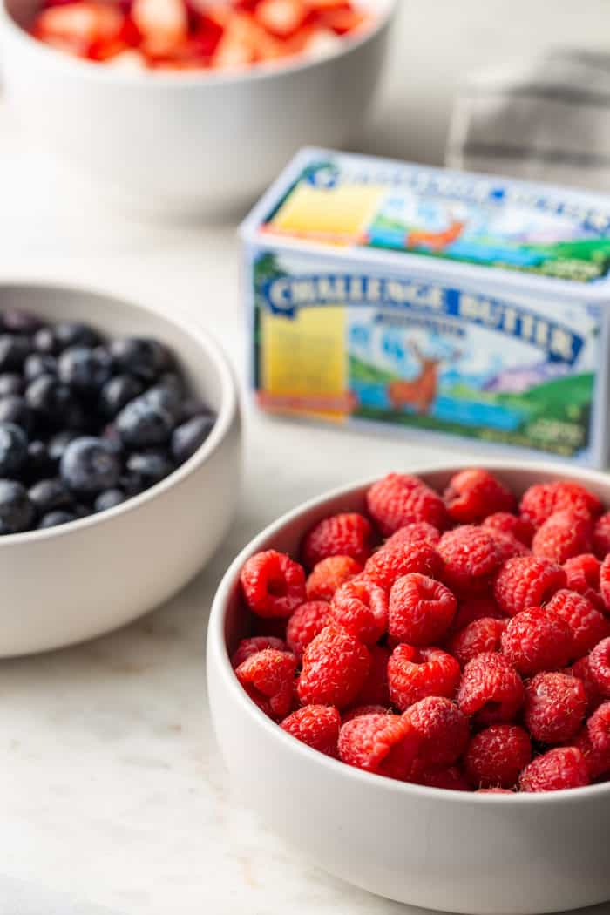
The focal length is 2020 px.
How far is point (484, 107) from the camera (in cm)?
75.8
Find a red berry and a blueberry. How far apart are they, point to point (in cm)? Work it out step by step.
Red berry: at (403, 504), depth ≈ 54.3 cm
Blueberry: at (140, 357), depth ≈ 62.0 cm
Offset in the image plane ≈ 8.9 cm
Depth offset = 62.0 - 54.3 = 7.7 cm
Straight-line distance = √(offset in the image plane² + depth offset²) = √(8.9² + 7.7²) = 11.8 cm
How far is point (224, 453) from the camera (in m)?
0.567
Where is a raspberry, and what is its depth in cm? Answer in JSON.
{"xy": [333, 669], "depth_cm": 49.0}
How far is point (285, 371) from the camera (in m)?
0.657
